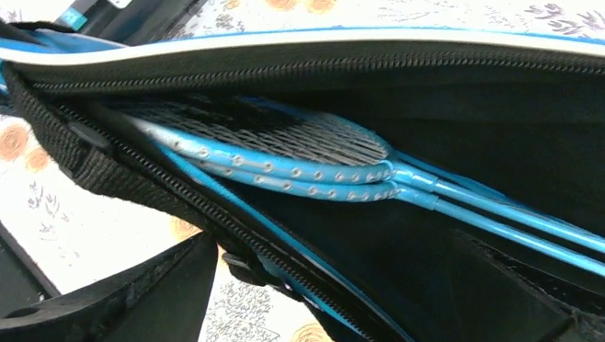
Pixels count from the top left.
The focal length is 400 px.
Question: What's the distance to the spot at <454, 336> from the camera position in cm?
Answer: 13.4

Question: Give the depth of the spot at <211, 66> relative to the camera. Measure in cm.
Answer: 10.9

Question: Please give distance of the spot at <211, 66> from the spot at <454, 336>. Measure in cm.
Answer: 11.9

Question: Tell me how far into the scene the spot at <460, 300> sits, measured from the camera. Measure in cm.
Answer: 12.5

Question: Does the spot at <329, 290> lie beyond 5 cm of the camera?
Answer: yes

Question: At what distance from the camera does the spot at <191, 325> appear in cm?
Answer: 12.4

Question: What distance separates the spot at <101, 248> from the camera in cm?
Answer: 34.8

